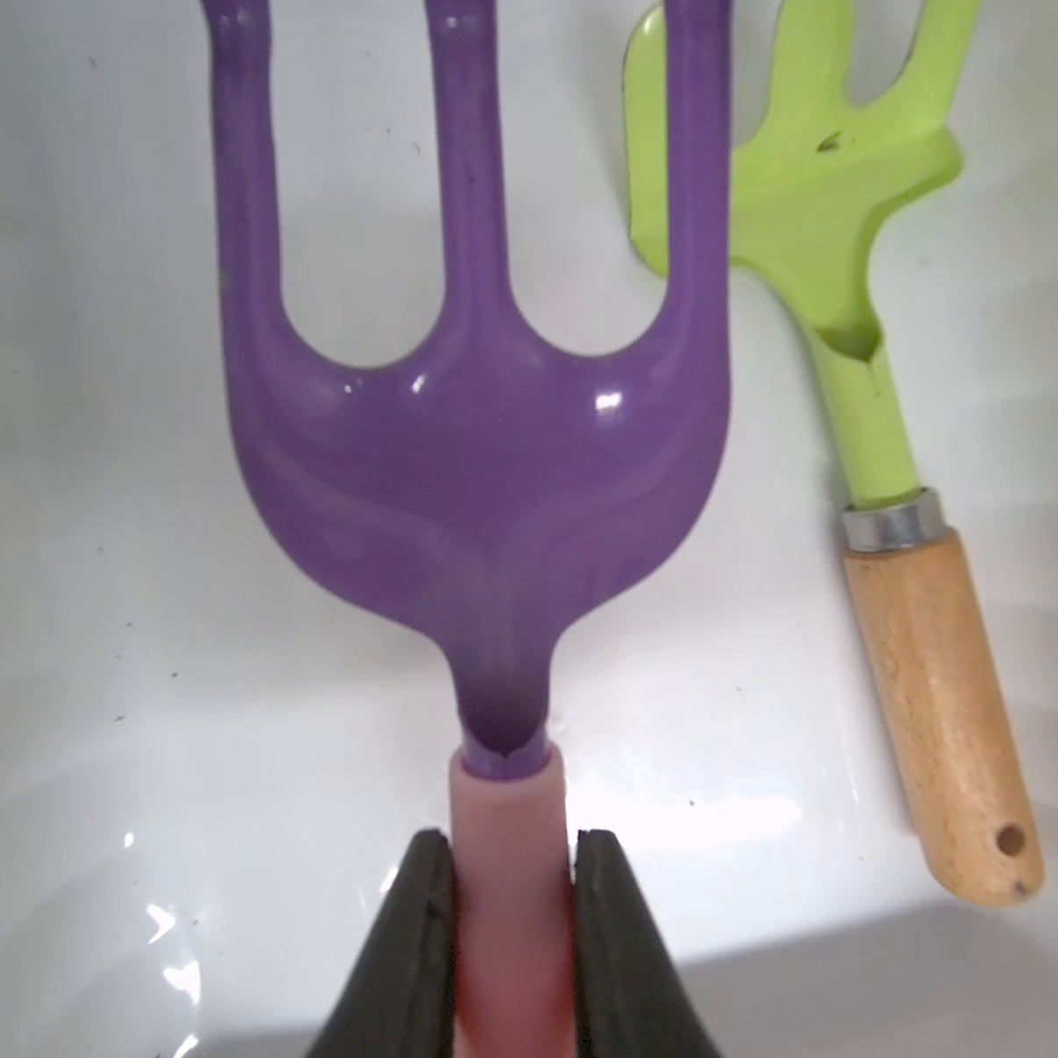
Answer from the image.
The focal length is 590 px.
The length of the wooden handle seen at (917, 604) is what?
Judging from the image, the wooden handle seen at (917, 604) is about 7.7 cm long.
